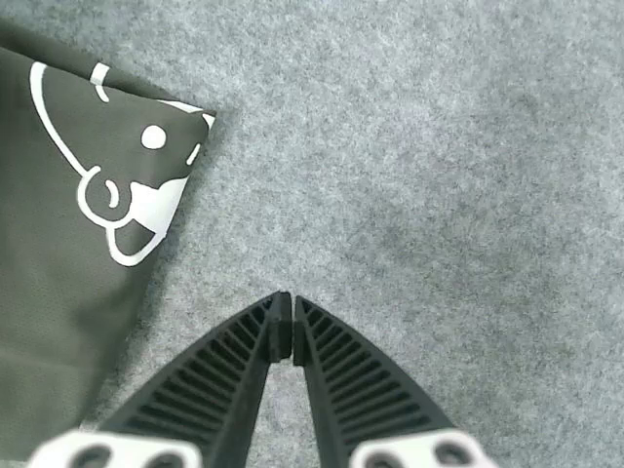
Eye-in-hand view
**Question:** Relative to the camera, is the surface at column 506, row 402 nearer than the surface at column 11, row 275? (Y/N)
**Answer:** N

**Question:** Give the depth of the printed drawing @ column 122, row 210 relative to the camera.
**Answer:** Approx. 19.7 centimetres

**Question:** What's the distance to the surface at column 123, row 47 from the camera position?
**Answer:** Approx. 19.6 centimetres

